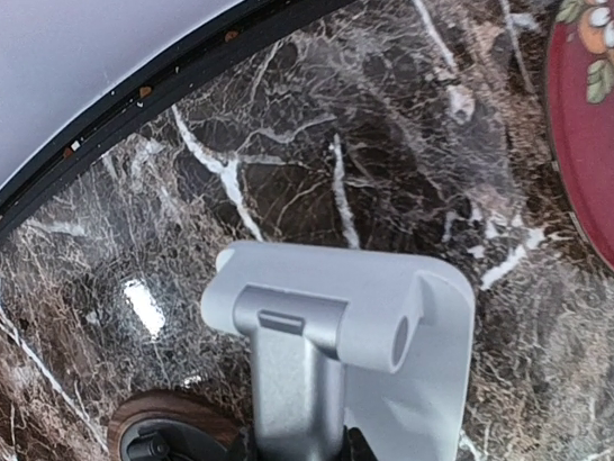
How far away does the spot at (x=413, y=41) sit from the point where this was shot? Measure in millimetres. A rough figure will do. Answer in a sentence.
It's roughly 148 mm from the lens.

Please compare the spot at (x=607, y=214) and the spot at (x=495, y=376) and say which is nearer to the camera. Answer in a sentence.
The spot at (x=607, y=214) is in front.

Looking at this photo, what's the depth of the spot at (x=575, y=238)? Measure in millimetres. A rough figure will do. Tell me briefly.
Looks like 150 mm.

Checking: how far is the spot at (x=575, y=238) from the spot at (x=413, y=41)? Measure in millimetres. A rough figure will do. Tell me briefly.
Roughly 115 mm.

